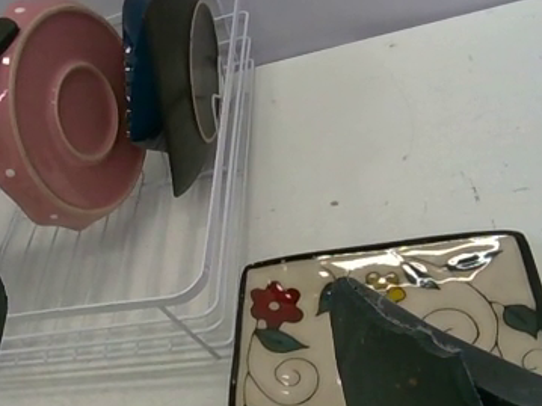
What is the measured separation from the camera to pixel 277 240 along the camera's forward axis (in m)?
0.52

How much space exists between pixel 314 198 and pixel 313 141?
0.07 metres

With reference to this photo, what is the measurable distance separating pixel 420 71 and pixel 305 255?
0.23 meters

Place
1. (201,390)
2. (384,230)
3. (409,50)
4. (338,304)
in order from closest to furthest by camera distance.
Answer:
(338,304) → (201,390) → (384,230) → (409,50)

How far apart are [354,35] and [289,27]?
0.231 feet

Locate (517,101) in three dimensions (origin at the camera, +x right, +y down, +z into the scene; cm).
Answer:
(20.8, -8.6, 54.0)

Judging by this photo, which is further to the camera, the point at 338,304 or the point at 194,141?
the point at 194,141

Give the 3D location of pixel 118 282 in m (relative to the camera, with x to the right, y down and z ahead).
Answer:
(-0.144, 0.075, 0.543)

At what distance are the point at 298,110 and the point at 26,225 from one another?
324 millimetres

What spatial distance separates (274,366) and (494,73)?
13.26 inches

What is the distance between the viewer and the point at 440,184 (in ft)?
1.67

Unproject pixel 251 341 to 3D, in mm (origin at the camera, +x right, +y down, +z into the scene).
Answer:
(-16, 105, 447)

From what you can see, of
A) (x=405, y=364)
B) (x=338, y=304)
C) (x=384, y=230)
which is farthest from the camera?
(x=384, y=230)

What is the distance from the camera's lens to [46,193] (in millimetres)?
427

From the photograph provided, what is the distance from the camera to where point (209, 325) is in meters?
0.48

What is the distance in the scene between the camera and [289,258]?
1.584ft

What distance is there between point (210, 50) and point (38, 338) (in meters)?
0.31

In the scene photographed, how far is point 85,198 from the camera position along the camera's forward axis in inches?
18.14

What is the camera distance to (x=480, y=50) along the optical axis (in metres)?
0.59

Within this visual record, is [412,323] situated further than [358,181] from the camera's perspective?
No

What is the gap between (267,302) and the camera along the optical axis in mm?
468

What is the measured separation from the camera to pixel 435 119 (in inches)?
21.87

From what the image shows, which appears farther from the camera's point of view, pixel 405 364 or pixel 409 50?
pixel 409 50
